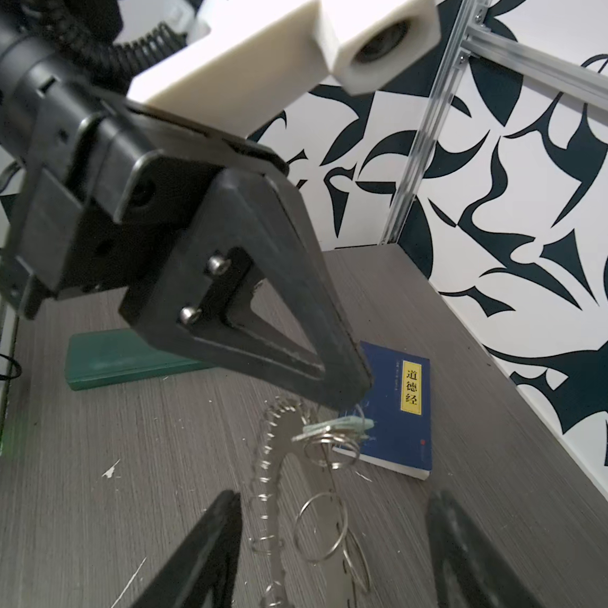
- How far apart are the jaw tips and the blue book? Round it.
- 44 centimetres
